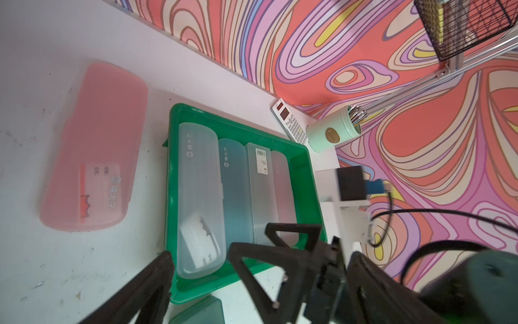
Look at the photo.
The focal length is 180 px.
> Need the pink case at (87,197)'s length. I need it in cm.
21.8 centimetres
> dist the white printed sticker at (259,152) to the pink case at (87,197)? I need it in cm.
29.6 centimetres
